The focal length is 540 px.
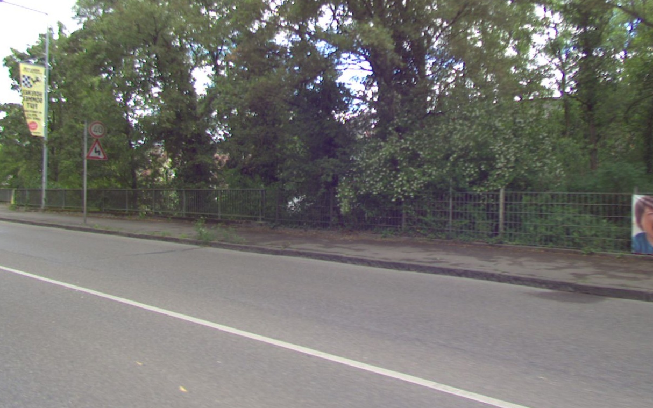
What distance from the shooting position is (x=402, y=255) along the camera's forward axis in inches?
408

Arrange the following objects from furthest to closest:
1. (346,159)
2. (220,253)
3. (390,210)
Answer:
(346,159) → (390,210) → (220,253)

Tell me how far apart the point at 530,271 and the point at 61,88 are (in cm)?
2901

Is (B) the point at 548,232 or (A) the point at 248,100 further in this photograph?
(A) the point at 248,100

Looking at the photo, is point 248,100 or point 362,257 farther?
point 248,100

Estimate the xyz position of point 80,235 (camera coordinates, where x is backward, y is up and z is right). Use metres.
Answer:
(-17.28, -0.97, -7.81)

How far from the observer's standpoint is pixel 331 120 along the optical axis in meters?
14.7

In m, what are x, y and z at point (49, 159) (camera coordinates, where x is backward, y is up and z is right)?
(-30.85, 2.50, -15.75)

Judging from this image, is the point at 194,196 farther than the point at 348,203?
Yes

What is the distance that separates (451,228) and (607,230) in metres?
3.11

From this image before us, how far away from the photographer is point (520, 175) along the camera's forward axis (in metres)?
11.3

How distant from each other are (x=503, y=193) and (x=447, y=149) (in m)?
1.99

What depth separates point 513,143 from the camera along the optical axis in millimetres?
11984

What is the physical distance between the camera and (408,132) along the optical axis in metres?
14.6

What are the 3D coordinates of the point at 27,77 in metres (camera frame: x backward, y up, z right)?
(-27.98, 6.44, -15.52)

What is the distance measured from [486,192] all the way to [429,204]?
4.27 ft

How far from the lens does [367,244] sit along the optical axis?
12.2 metres

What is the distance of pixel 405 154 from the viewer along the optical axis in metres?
12.7

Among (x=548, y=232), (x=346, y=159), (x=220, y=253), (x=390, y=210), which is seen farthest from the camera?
(x=346, y=159)

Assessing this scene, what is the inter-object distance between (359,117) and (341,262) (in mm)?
5945

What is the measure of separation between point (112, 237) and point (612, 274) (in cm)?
1379

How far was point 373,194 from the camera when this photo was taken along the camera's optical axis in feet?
42.6

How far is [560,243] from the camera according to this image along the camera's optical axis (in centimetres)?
1022
